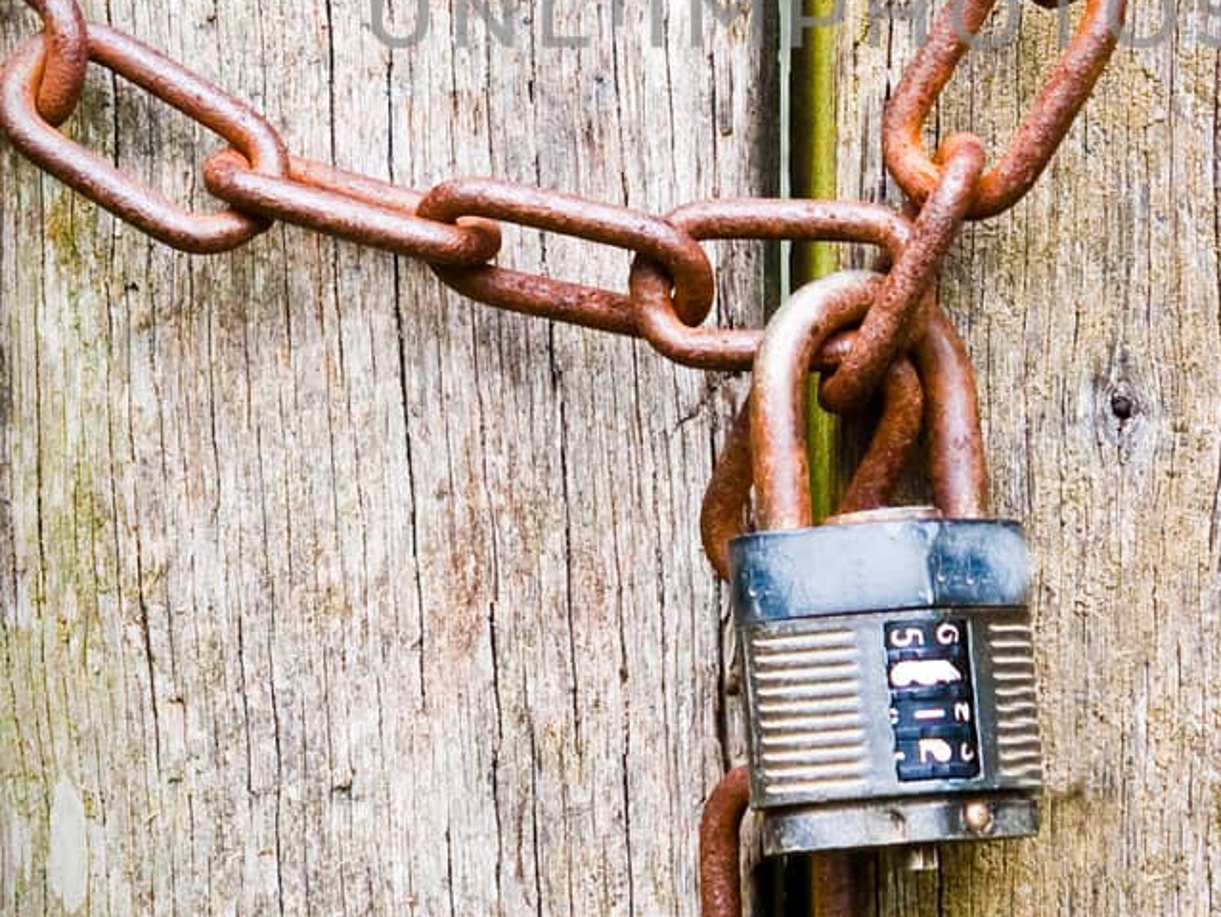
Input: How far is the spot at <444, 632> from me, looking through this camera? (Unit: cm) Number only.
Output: 69.7
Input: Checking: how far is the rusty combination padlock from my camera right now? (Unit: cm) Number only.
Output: 62.9
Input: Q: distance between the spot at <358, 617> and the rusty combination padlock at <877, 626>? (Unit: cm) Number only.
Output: 13.1
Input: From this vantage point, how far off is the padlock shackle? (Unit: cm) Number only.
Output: 64.2
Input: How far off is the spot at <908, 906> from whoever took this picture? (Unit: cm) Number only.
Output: 69.0
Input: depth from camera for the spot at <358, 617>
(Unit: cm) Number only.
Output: 69.8
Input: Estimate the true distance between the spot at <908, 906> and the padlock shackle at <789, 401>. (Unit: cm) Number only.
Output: 12.7
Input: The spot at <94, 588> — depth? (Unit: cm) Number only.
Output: 70.0
